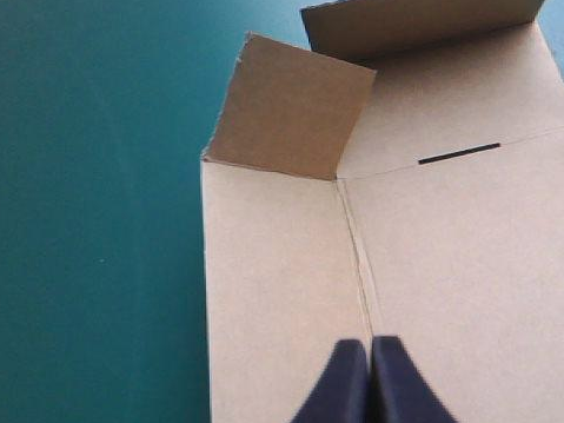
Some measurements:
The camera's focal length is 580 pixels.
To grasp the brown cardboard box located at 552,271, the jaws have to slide right.
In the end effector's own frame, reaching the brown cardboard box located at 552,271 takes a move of 120 mm right, 83 mm down and 230 mm forward.
